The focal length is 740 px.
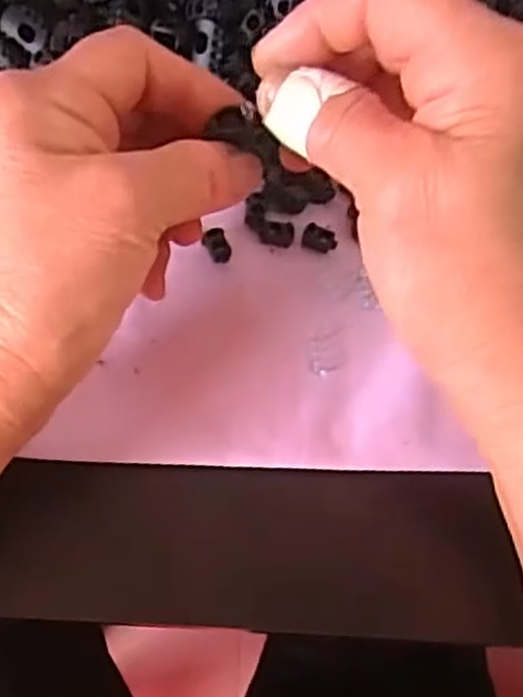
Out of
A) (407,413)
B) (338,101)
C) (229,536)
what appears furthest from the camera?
(407,413)

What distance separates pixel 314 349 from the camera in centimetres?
33.4

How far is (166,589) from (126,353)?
10.3 centimetres

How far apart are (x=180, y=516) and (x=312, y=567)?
2.26 inches

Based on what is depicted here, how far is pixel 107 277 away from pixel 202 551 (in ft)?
0.40

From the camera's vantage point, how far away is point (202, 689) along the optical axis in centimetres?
92.5

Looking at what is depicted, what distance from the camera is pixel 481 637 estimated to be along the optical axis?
28.9 centimetres

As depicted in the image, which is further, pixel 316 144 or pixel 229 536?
pixel 229 536

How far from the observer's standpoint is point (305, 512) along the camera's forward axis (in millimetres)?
302

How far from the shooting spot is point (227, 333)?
1.086 ft

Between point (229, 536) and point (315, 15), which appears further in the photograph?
point (229, 536)

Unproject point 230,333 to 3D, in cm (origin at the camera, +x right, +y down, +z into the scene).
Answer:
(-1.5, -0.4, 33.2)

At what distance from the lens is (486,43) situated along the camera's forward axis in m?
0.23

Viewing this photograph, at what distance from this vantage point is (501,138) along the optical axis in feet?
0.73

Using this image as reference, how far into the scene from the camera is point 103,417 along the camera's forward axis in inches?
12.01

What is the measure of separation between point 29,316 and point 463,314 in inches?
5.03

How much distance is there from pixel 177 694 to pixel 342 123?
85.3 centimetres

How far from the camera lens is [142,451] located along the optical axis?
0.30m

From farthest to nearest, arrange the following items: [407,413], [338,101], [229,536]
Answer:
[407,413], [229,536], [338,101]

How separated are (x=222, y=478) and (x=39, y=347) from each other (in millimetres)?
105

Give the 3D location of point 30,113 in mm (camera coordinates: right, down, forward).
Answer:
(-69, -67, 228)

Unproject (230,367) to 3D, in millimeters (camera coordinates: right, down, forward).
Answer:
(-15, 10, 324)
